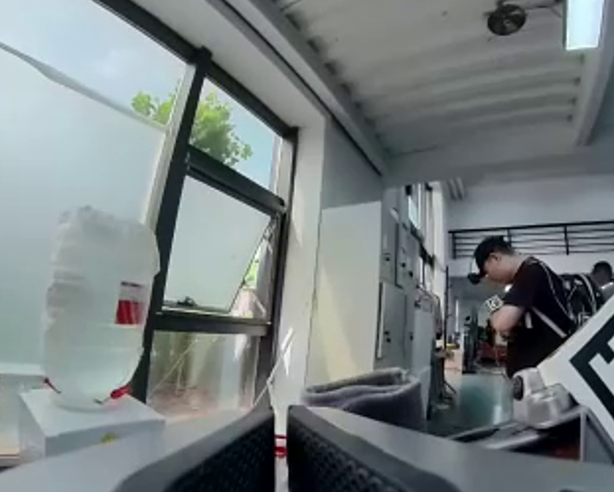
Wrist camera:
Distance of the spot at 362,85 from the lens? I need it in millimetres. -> 2111 millimetres
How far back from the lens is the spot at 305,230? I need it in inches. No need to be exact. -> 77 inches
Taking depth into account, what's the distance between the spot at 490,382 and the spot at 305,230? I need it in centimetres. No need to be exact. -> 400 centimetres
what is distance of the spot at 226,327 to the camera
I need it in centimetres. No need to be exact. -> 160 centimetres
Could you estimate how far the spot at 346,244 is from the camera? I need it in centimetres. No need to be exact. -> 176 centimetres
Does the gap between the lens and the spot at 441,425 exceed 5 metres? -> No
